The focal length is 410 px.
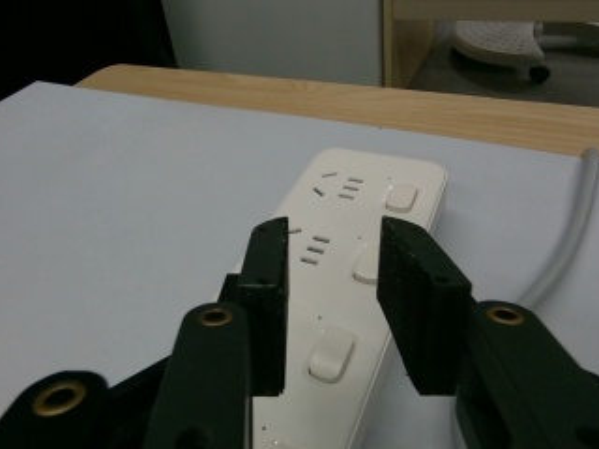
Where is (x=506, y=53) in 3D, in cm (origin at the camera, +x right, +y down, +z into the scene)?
(73.0, -60.5, 142.7)

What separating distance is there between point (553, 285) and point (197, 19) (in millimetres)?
1521

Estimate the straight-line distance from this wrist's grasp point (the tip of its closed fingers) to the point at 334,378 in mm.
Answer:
46

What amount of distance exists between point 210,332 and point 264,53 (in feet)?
4.872

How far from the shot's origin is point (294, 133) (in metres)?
0.295

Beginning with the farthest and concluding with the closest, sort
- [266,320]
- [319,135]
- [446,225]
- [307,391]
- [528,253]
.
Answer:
[319,135] → [446,225] → [528,253] → [307,391] → [266,320]

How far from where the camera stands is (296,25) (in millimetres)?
1310

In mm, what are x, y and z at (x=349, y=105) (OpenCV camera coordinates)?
(43, -103, 353)

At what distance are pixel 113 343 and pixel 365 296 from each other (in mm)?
120

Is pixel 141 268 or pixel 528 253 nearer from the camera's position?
pixel 528 253

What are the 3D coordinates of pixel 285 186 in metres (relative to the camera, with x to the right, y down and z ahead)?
(-0.009, -0.024, 0.253)

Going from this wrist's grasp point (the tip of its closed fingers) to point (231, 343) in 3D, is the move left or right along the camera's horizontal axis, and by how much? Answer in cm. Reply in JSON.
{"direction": "left", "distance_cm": 1.9}

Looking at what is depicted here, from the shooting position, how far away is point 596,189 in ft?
0.679

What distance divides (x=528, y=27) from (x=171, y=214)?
5.735ft

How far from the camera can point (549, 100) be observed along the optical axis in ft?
4.375

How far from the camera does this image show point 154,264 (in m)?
0.221

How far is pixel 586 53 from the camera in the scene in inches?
60.13

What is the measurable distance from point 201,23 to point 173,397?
5.201 ft

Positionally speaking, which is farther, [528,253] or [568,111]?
[568,111]

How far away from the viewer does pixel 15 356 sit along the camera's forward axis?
19.1 cm

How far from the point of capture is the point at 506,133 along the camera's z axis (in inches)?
11.46

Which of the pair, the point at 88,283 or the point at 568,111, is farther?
the point at 568,111

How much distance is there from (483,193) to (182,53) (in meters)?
1.548

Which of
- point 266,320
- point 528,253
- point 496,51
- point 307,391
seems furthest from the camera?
point 496,51

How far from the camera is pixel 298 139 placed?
0.946 ft

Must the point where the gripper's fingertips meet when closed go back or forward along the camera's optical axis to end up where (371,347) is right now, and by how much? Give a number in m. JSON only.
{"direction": "forward", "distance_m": 0.024}

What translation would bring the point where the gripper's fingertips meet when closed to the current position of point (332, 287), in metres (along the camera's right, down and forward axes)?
(0.004, 0.018, 0.044)
